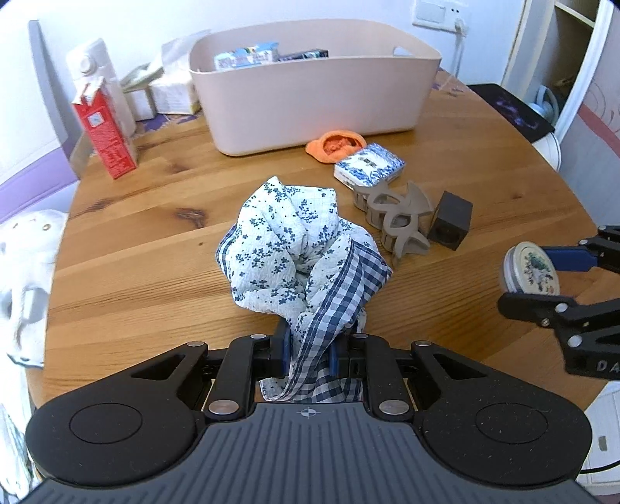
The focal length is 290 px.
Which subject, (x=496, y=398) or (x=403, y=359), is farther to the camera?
(x=403, y=359)

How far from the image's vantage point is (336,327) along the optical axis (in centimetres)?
11.2

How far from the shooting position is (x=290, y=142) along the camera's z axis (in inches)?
12.01

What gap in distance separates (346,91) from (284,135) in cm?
8.2

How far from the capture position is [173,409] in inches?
2.23

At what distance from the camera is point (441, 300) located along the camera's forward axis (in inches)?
8.86

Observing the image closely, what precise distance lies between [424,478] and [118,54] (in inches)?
25.53

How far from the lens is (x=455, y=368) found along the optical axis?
81 mm

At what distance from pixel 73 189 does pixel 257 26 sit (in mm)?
468

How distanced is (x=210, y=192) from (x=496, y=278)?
0.299m

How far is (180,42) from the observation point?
0.307 m

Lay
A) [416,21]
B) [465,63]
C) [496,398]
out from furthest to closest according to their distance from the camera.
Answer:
[465,63], [416,21], [496,398]

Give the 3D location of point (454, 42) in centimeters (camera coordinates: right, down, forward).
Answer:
(36.5, -54.1, 51.7)

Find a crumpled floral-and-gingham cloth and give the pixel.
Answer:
(298, 248)

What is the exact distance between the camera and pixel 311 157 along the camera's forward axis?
315 mm

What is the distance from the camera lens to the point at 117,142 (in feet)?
0.896

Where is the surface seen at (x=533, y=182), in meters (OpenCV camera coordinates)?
(0.317, -0.105, 0.313)

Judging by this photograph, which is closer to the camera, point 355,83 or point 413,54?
point 355,83
